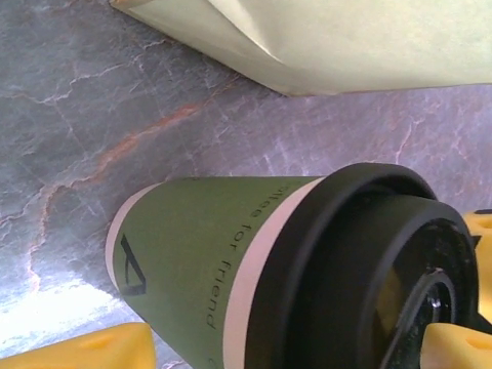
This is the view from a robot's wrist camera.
the black plastic lid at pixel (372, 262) above/below tool axis (wrist cam) (cm):
up 2.2
distance, fingertips to the pale paper bag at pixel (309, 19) (cm):
9.4
left/right shift for the black plastic lid (cm):
right 1.8
